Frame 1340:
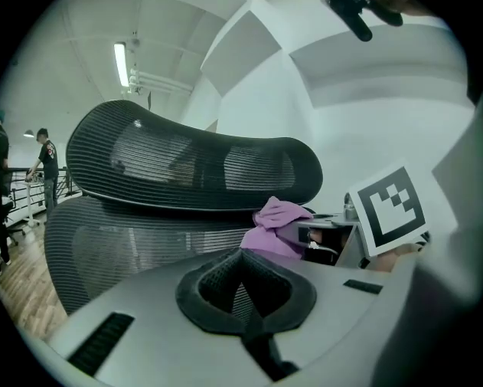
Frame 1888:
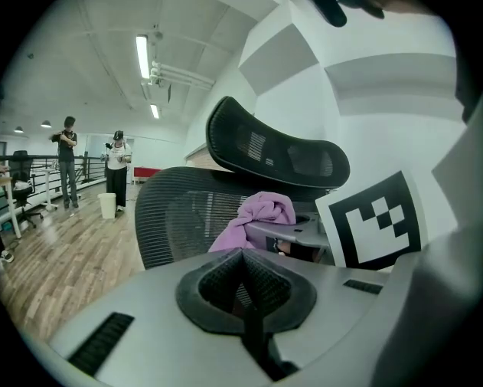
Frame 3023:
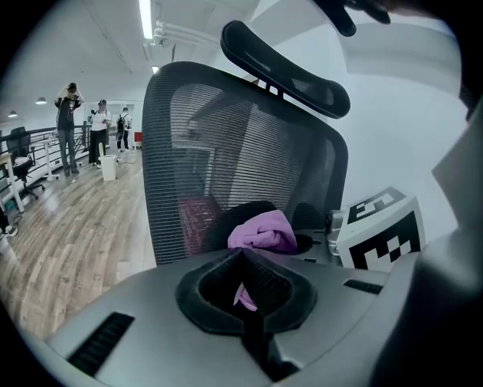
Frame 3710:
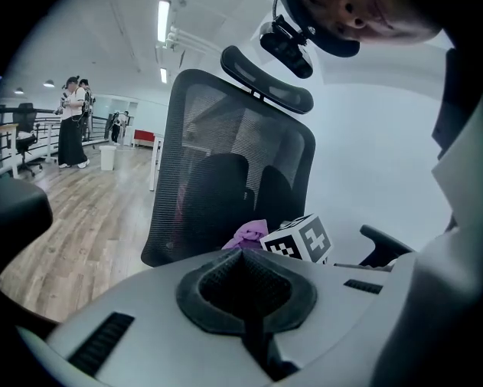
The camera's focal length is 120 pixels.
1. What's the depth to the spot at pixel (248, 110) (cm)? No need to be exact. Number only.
30
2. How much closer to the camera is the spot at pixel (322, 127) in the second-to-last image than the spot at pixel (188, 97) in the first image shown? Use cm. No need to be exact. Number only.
159
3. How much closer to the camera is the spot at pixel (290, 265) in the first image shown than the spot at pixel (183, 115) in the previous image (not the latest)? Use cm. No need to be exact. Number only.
7
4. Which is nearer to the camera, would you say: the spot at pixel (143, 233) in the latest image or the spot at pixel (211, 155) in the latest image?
spot at pixel (211, 155) in the latest image
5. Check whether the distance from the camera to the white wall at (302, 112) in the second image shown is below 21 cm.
No
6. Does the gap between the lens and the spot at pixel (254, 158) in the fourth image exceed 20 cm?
Yes
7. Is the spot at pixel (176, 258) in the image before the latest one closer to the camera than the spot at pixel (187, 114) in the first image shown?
Yes
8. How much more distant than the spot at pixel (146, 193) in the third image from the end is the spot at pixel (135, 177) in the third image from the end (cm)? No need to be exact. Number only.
323
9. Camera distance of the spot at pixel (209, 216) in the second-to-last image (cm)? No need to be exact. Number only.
15
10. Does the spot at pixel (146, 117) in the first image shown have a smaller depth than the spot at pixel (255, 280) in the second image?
No
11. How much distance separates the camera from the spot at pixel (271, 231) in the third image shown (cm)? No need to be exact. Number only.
13
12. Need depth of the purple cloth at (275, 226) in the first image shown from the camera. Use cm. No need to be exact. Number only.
15
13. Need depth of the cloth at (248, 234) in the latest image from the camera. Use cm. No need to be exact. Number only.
26
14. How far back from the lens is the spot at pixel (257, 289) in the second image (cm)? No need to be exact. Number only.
8
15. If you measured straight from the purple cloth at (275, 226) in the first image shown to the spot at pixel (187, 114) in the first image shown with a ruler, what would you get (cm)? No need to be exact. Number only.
221
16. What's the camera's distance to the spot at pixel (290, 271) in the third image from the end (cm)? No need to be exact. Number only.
6
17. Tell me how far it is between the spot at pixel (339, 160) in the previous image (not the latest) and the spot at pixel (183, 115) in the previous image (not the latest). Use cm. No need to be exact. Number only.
42
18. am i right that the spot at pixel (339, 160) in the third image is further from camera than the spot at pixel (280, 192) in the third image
Yes
